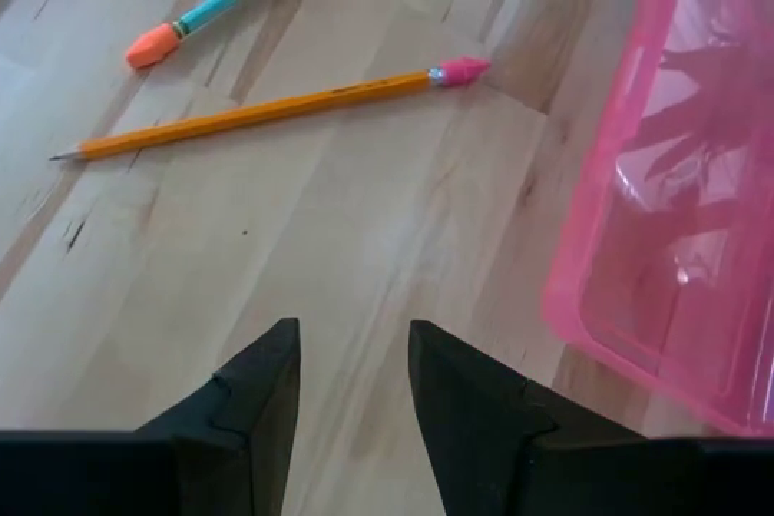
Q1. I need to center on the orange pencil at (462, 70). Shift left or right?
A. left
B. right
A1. B. right

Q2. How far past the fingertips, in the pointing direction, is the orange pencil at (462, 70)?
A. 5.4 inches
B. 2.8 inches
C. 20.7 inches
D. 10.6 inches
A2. A. 5.4 inches

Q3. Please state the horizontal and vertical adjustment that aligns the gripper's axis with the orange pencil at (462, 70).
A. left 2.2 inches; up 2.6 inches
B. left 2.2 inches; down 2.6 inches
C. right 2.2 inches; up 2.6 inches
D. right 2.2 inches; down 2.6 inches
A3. C. right 2.2 inches; up 2.6 inches

